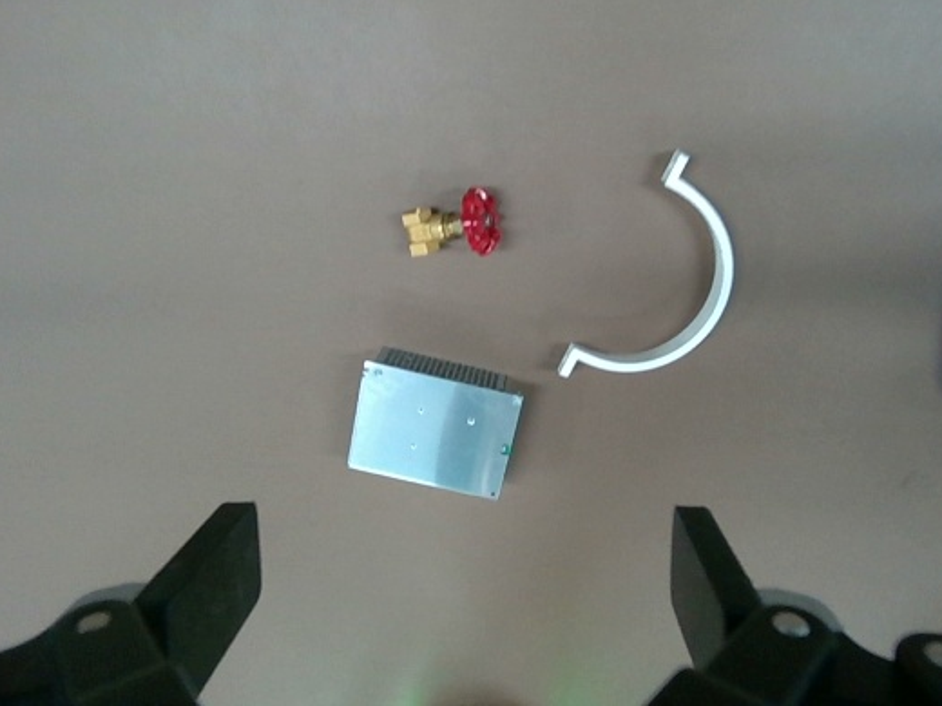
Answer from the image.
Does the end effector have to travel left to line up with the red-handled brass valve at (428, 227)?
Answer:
Yes.
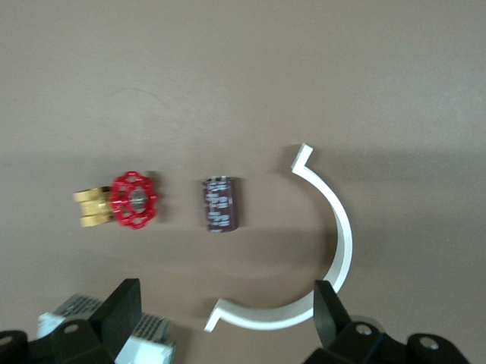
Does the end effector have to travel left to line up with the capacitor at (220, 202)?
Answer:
Yes.
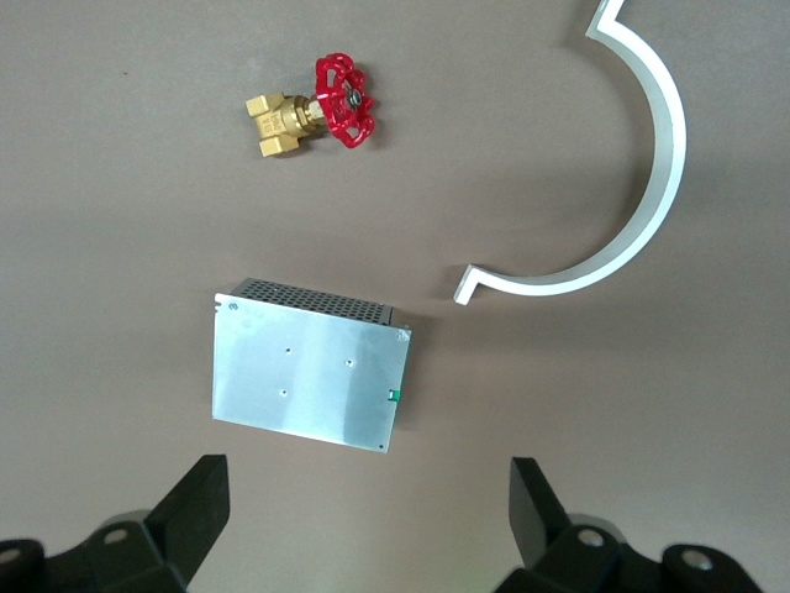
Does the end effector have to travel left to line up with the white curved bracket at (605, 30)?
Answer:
No.
